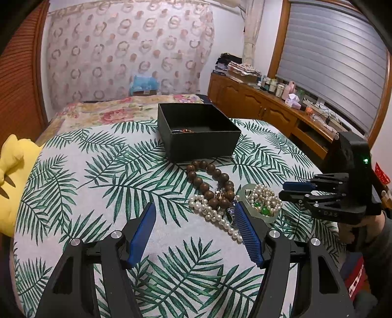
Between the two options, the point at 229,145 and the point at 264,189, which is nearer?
the point at 264,189

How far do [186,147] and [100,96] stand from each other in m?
2.019

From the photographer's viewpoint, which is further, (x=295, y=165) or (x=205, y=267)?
(x=295, y=165)

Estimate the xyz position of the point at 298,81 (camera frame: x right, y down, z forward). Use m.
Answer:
(1.191, -0.989, 1.241)

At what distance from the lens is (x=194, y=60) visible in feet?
5.639

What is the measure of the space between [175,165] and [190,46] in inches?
81.88

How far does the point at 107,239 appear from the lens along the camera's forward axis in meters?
0.066

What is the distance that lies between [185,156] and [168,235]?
0.131m

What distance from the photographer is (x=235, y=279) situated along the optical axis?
12.9 centimetres

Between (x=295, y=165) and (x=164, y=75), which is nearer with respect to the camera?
(x=295, y=165)

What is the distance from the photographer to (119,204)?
6.84 inches

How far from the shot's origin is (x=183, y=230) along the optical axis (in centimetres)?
16.7

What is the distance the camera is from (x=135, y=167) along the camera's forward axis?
0.227 m

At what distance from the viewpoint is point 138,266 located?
12.4 centimetres

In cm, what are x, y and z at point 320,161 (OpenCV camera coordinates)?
(100.2, -4.4, 91.0)

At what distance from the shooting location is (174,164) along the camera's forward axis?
9.76 inches

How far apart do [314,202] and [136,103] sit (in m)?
1.327
